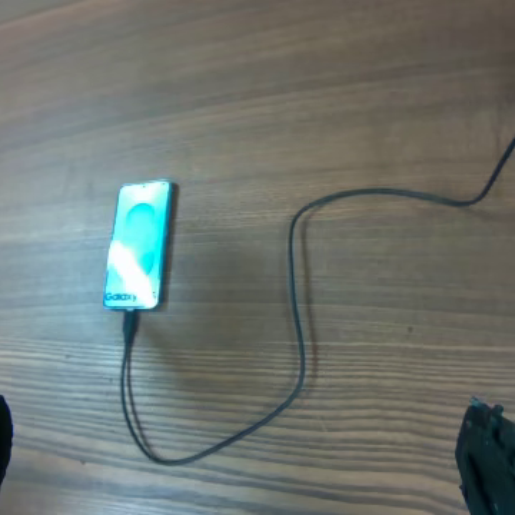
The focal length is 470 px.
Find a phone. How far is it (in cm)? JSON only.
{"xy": [133, 285], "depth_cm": 49.8}
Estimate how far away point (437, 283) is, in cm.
40.2
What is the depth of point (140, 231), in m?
0.516
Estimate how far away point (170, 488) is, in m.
0.428
